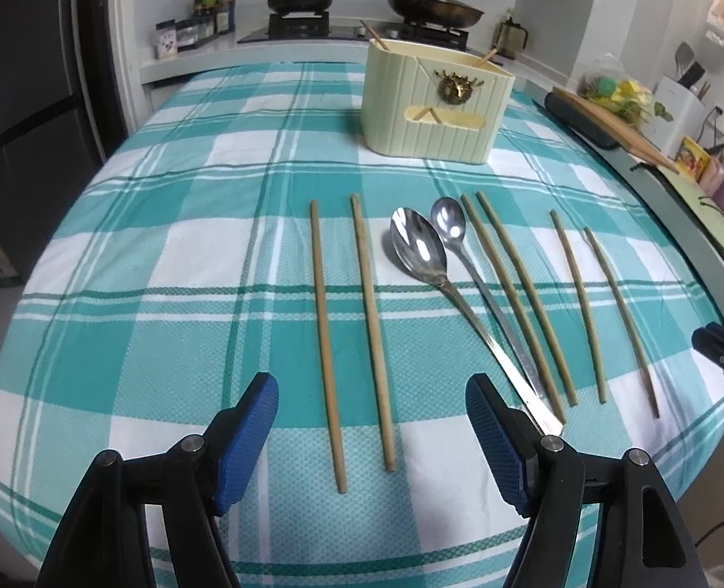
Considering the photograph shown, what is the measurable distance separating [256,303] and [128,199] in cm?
22.0

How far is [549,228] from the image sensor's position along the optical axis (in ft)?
0.999

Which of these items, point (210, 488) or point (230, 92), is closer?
point (210, 488)

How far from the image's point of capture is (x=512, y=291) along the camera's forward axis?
234 millimetres

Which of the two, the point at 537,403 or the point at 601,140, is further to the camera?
the point at 601,140

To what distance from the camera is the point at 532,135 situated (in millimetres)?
485

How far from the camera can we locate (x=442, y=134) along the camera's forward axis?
1.090ft

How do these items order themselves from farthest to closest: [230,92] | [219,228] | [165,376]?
[230,92] → [219,228] → [165,376]

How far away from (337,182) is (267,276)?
132 millimetres

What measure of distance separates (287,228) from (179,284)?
99 mm

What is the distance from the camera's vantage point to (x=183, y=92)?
0.497 metres

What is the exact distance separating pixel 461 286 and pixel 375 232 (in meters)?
0.083

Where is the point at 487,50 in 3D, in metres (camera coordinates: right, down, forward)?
(0.523, -1.029, 1.001)

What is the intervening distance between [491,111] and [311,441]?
0.369 meters

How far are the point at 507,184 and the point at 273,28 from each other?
852 mm

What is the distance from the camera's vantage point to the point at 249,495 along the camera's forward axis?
5.32 inches

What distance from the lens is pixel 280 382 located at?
17.8 centimetres

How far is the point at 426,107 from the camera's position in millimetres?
304

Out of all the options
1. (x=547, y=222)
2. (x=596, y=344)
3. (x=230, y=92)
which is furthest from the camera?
(x=230, y=92)

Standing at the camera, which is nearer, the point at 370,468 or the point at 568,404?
the point at 370,468

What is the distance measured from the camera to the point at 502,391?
7.30 inches

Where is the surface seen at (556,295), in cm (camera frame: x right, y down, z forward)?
(16.7, 0.1, 24.3)

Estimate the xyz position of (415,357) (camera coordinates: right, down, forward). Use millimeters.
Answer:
(33, 39, 197)
